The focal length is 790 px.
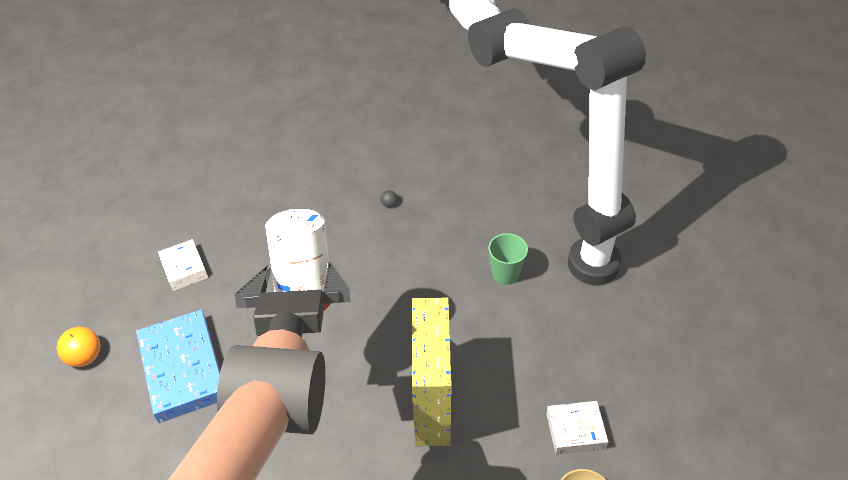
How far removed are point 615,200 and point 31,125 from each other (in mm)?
1358

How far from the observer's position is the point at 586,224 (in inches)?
56.47

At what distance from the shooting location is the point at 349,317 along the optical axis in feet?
4.896

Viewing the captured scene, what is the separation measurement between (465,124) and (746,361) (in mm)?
801

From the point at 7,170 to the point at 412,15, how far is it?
106.2cm

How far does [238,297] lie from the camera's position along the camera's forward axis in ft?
3.562

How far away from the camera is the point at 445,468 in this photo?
1298mm

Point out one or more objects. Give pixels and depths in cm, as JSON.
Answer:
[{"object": "cup", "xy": [507, 252], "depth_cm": 154.2}, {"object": "jar", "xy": [298, 250], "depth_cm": 112.5}]

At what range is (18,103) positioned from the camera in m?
1.908

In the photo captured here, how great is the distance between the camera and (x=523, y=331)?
146.5cm

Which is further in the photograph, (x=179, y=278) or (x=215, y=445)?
(x=179, y=278)

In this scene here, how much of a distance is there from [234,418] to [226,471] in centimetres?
6.6

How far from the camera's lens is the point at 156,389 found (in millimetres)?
1362

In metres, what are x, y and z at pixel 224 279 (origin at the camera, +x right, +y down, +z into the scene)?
(-0.393, 0.078, 1.555)

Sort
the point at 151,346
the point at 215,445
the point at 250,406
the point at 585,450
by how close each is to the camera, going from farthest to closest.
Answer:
1. the point at 151,346
2. the point at 585,450
3. the point at 250,406
4. the point at 215,445

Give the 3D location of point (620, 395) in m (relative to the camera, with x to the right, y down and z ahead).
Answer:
(0.343, 0.271, 1.377)

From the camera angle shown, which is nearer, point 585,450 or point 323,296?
point 323,296

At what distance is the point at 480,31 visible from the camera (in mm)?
1325
